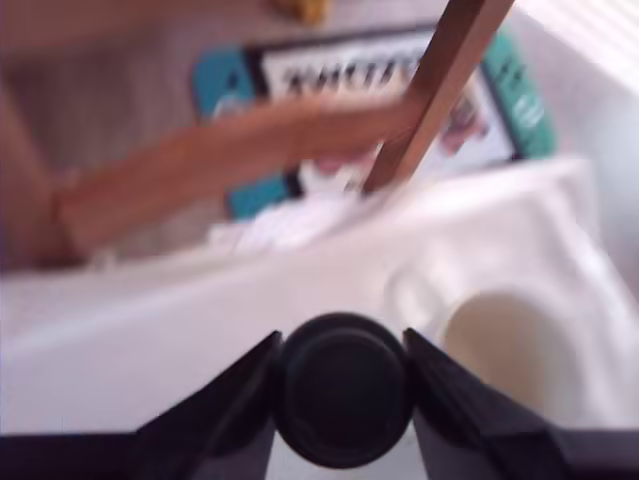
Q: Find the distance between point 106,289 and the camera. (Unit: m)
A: 0.225 m
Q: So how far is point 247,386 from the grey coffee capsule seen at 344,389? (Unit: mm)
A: 22 mm
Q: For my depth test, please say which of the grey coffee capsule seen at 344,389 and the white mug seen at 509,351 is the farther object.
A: the white mug
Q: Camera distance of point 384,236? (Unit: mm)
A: 265 mm
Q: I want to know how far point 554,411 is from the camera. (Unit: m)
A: 0.262 m
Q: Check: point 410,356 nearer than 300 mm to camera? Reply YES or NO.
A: YES
